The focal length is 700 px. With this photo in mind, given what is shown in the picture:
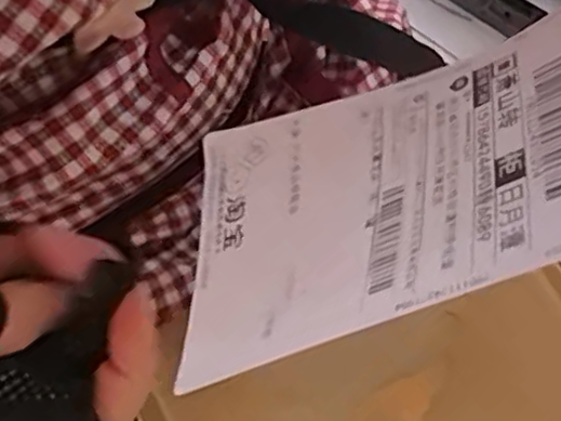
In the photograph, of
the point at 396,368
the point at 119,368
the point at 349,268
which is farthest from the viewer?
the point at 396,368

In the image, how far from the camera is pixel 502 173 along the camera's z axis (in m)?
0.139

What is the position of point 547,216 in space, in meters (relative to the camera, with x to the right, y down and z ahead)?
(0.049, 0.001, 0.122)

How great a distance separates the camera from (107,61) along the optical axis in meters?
0.326

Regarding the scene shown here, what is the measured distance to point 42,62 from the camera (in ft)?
1.069

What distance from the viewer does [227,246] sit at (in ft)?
0.617

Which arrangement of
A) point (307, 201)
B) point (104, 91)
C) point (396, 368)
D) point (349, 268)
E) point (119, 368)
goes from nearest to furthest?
point (349, 268) → point (307, 201) → point (119, 368) → point (396, 368) → point (104, 91)

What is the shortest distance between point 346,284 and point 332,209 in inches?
1.06

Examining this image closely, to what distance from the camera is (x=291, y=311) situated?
159mm

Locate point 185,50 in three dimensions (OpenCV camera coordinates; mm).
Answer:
(-44, -78, 351)

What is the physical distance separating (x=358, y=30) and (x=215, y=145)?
0.185m

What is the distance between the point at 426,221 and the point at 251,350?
49mm

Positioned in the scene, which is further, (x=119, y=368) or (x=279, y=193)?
(x=119, y=368)

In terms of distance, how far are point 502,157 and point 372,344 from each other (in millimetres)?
141

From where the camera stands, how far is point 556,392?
0.823 ft

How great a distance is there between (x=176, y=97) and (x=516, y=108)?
8.58 inches

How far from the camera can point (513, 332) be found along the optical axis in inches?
10.17

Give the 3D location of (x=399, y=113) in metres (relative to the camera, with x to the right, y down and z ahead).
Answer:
(0.031, -0.025, 0.176)

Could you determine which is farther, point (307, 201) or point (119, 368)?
point (119, 368)

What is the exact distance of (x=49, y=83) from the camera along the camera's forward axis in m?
0.328

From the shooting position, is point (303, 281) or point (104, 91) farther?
point (104, 91)

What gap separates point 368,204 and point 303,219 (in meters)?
0.020

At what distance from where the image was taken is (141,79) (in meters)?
0.344
